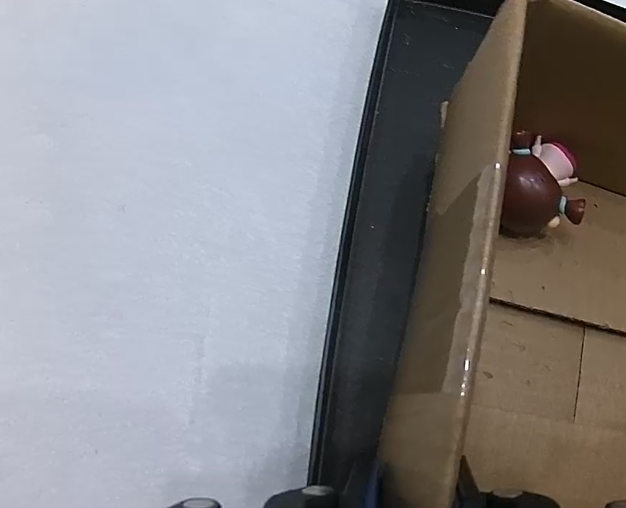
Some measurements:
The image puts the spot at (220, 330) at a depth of 19.9 centimeters.
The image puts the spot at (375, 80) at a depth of 21.4 centimeters.
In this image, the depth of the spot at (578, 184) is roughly 20.8 centimeters.
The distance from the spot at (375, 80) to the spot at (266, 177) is 5.9 centimeters.
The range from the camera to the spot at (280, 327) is 19.9 centimeters.
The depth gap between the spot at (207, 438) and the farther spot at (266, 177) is 3.7 centimeters.
